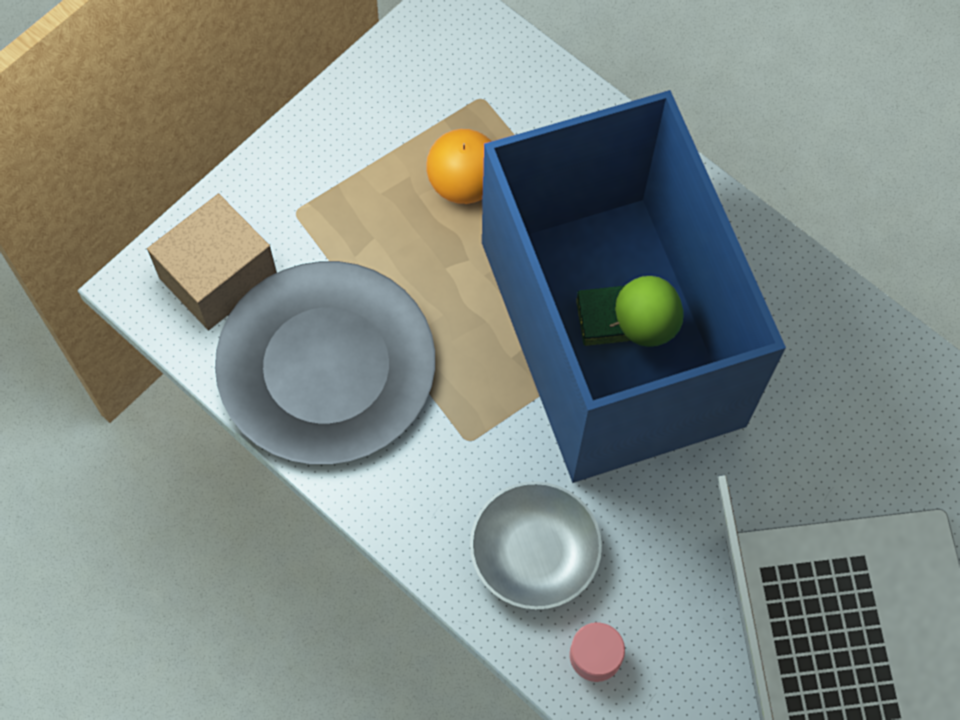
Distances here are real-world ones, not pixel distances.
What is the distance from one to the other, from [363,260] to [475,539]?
1.161ft

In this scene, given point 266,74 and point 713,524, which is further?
point 266,74

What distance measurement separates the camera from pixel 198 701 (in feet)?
7.294

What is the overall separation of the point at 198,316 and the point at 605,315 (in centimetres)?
44.4

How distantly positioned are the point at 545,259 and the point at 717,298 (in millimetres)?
224

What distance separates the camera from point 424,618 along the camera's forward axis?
89.49 inches

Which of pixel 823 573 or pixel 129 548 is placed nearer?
pixel 823 573

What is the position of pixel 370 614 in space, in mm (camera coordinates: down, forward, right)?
(374, 2274, -161)

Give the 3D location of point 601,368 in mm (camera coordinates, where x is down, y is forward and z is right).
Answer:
(9, 1687, 133)

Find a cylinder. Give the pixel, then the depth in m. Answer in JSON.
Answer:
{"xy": [597, 652], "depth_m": 1.538}

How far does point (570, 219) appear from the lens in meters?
1.750

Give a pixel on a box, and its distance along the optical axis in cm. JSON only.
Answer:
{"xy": [212, 260], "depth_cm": 165.1}

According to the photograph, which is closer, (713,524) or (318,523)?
(713,524)

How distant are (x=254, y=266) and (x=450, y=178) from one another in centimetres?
23.6

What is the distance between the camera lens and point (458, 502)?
1631mm

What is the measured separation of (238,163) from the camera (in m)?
1.784

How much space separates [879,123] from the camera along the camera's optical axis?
2.604 meters

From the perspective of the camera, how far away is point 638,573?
1604mm

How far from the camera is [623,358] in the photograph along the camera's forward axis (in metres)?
1.692
